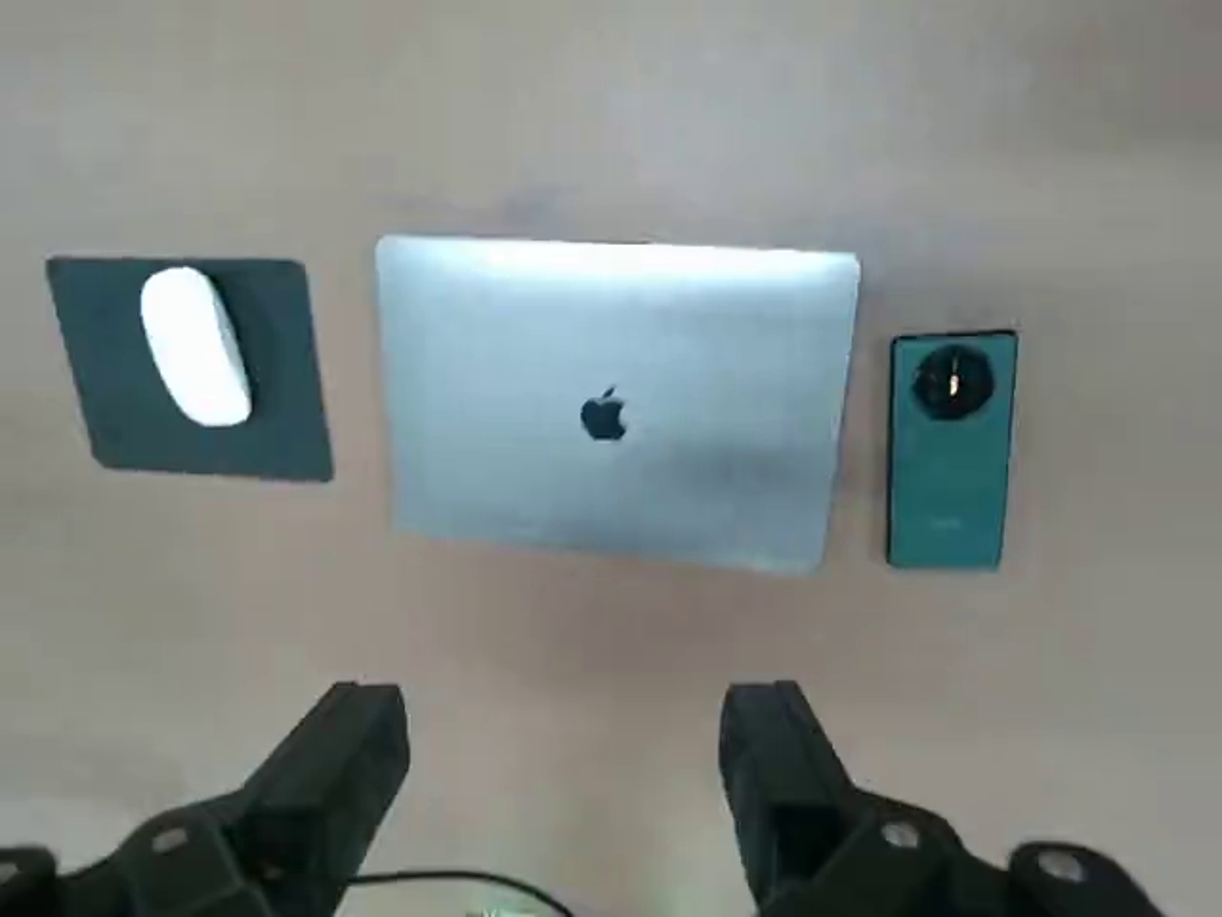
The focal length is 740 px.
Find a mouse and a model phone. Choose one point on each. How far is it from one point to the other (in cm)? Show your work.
Mouse: at (197, 344), depth: about 51.1 cm
Model phone: at (949, 451), depth: about 46.1 cm
Gap across the image: about 50.6 cm
Depth gap = 51.1 - 46.1 = 5.0 cm
Distance = sqrt(gap across the image^2 + depth gap^2) = sqrt(50.6^2 + 5.0^2) = 50.8 cm
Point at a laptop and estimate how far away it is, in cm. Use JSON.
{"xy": [611, 400], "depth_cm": 48.9}
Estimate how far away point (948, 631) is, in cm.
51.2
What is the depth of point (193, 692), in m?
0.658
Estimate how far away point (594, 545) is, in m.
0.530
